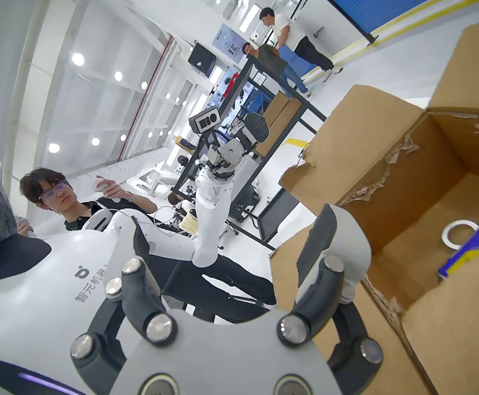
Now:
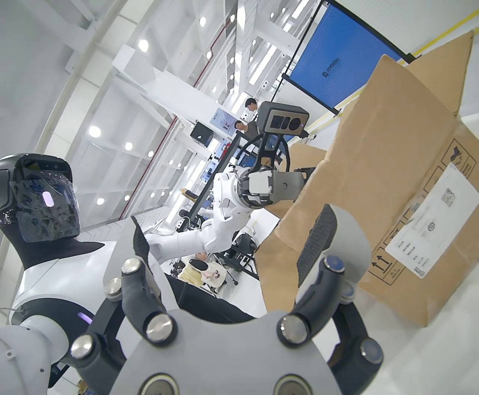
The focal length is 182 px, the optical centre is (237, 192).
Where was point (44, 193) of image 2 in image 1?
out of view
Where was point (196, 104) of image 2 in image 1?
[195, 20]
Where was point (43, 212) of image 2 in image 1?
out of view
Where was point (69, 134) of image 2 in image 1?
[48, 63]
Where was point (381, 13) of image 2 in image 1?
out of view
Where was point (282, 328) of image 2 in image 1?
on the gripper
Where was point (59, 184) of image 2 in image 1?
out of view
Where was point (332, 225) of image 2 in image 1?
on the gripper
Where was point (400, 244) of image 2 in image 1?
out of view
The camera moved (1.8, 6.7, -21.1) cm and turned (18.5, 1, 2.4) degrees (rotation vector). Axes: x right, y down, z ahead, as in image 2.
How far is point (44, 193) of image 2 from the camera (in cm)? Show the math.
Match in image 1: out of view, so can't triangulate
Depth ≈ 38.1 cm
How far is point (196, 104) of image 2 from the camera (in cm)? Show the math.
Match in image 1: (195, 20)
Lens distortion: too large to triangulate
Depth ≈ 401.6 cm
